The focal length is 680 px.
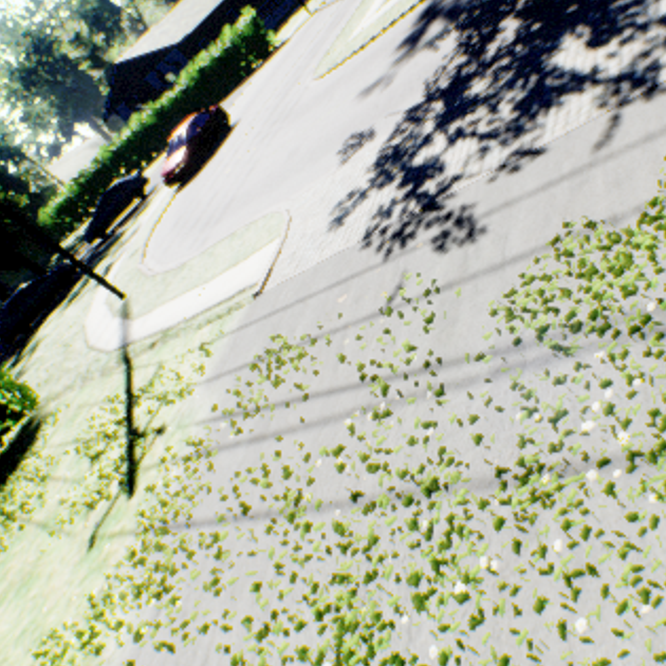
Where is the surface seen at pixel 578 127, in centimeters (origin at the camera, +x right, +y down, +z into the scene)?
(302, -254, 784)

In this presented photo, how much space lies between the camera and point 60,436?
55.4 feet

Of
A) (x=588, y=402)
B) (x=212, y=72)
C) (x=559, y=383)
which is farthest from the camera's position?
(x=212, y=72)

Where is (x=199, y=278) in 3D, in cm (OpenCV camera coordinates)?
(-310, -140, 1670)

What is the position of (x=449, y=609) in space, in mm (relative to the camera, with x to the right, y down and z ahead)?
(854, 1954, 4927)

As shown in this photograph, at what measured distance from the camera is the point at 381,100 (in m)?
15.5

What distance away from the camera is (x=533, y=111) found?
8975 millimetres

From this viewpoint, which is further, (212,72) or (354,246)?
(212,72)

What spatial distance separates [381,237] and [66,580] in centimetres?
681

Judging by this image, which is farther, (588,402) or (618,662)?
(588,402)

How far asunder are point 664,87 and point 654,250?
2651mm

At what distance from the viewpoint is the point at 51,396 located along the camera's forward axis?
20.2 m

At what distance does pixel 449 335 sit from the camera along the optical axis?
7142 millimetres

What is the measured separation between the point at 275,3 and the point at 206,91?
17.4 m

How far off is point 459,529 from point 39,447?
14802 millimetres

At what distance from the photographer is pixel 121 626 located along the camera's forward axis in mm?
8514

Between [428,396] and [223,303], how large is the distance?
25.9 ft

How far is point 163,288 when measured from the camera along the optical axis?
18.9 metres

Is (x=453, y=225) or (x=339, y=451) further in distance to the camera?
(x=453, y=225)

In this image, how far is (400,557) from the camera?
565 centimetres

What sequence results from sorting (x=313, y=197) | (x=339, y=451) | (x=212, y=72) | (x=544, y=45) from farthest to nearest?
(x=212, y=72)
(x=313, y=197)
(x=544, y=45)
(x=339, y=451)

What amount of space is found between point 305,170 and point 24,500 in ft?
31.0

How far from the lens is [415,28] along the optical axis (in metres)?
18.1
